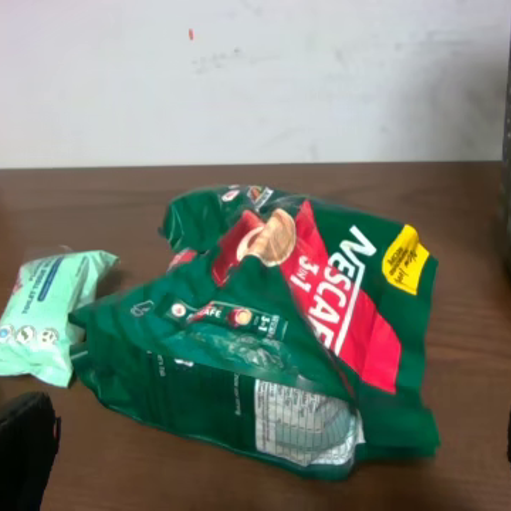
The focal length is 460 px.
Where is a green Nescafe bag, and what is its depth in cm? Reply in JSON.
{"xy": [256, 354], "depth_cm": 23.3}
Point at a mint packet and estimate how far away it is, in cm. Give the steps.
Location: (31, 339)
Edges: (15, 375), (63, 255)
Apparent size = √((63 - 15)² + (375 - 255)²) = 129 px
Actual size ≈ 9.8 cm
Depth = focal length · actual size / apparent size = 460 · 9.8 / 129 = 34.9 cm
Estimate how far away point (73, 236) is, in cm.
50.4
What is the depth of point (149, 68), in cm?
57.6
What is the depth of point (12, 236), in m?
0.514
